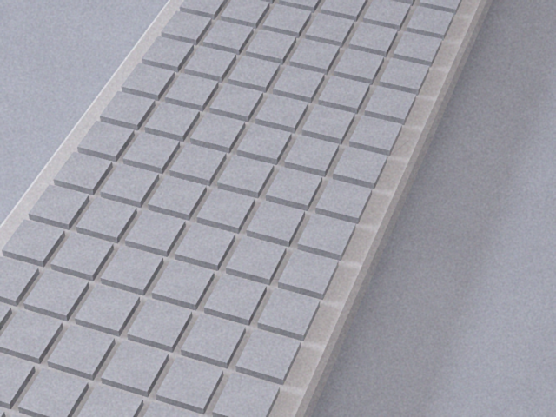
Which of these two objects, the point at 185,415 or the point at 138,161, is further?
the point at 138,161

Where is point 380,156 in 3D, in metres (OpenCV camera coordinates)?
(0.038, -0.019, 0.468)

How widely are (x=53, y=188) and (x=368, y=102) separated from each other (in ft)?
0.42

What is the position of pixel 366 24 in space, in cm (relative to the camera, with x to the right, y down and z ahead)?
(3.7, -7.7, 52.7)

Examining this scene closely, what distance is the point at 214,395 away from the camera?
0.39m

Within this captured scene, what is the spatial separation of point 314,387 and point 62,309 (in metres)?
0.09

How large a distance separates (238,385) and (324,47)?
175 mm

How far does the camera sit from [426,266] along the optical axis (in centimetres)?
45.5

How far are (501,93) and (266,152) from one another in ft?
0.38

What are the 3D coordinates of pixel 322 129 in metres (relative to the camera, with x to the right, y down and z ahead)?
(0.017, -0.030, 0.480)

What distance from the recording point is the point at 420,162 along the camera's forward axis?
1.591 ft

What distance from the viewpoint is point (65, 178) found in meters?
0.46

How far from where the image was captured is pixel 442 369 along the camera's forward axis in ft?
1.38

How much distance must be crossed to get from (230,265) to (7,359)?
0.08 meters

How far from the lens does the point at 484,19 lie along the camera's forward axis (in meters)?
0.55

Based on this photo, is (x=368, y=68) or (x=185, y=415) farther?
(x=368, y=68)

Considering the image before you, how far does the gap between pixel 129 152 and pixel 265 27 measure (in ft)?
0.31

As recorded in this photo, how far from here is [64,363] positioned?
40.0cm

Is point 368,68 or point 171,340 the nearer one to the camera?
point 171,340

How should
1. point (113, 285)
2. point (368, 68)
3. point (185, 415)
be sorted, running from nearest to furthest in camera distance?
point (185, 415), point (113, 285), point (368, 68)

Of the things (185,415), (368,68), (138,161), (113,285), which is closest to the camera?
(185,415)

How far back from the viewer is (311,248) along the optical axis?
436 millimetres

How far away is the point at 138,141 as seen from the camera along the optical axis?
1.561 ft
